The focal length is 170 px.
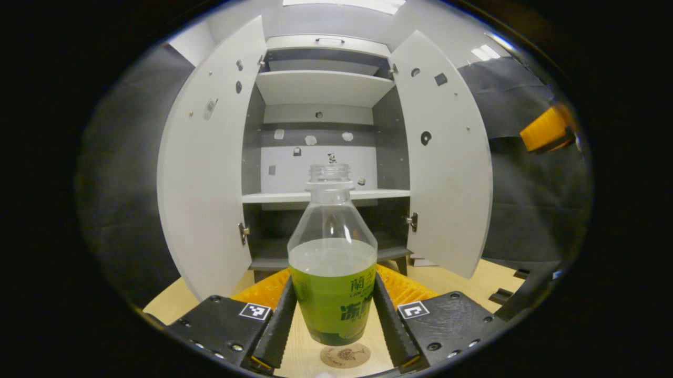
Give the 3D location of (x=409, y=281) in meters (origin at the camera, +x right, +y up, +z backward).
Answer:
(0.057, -0.080, -0.101)

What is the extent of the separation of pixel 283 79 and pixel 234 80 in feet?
0.80

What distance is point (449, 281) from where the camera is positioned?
14.75 inches

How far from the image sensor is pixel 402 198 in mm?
482

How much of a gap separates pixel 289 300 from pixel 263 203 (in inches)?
21.32

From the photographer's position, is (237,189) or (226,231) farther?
(237,189)

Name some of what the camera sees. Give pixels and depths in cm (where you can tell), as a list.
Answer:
- cabinet (320, 136): 63.8 cm
- bottle (332, 268): 8.8 cm
- coaster (344, 355)

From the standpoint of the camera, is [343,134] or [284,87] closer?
[284,87]

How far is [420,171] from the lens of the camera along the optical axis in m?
0.39

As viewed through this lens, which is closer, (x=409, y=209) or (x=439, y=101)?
(x=439, y=101)

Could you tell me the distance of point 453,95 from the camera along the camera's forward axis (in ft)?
0.74

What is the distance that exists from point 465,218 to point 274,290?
0.33m

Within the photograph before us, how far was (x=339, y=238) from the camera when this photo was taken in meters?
0.10

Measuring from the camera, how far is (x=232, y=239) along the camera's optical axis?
26.7 centimetres

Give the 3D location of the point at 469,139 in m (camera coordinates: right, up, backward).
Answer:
(0.249, 0.109, -0.223)

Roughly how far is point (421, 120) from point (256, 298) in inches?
19.05

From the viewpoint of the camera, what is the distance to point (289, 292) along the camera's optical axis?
0.317 ft

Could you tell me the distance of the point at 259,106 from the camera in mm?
482
